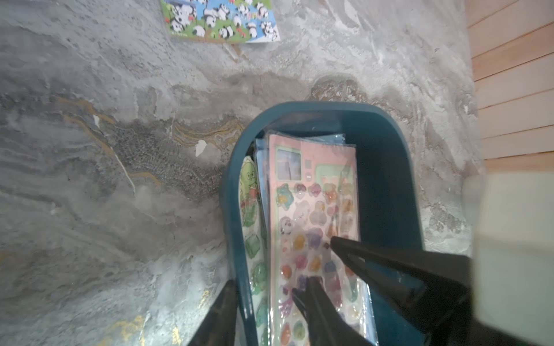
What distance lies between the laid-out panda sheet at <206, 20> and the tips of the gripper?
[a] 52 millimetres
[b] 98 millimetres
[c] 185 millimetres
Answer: [c] 185 millimetres
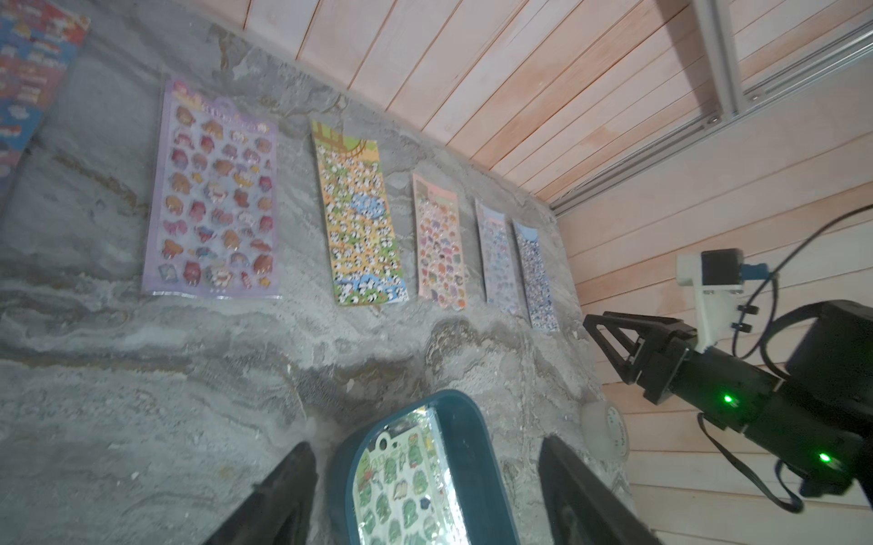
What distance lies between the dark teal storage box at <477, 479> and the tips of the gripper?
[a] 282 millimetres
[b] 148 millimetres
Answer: [a] 282 millimetres
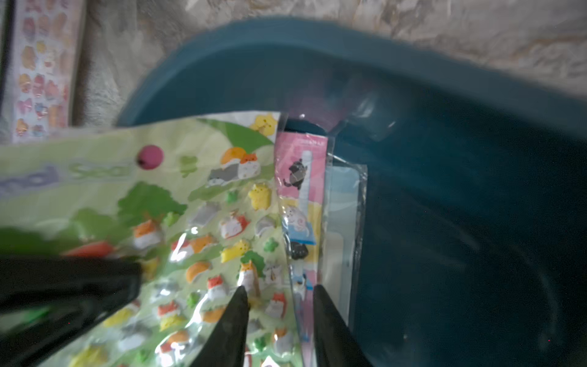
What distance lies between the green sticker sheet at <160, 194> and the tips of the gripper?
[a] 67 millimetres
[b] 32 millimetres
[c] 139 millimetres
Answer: [a] 67 millimetres
